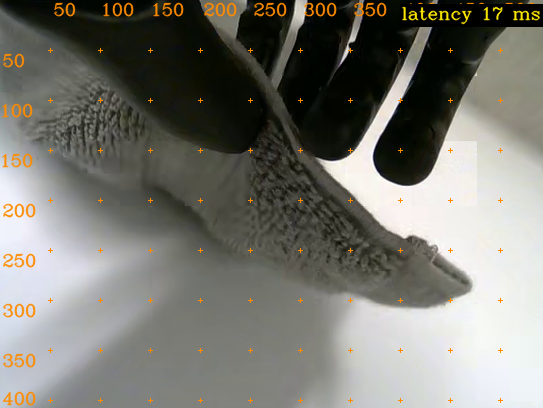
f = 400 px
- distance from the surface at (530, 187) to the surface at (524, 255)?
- approx. 0.147 m
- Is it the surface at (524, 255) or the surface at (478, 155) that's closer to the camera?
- the surface at (524, 255)
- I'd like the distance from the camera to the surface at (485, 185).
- approx. 0.495 m
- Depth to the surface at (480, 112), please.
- approx. 0.636 m
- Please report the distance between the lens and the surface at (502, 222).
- approx. 0.459 m
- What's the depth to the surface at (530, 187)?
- approx. 0.533 m
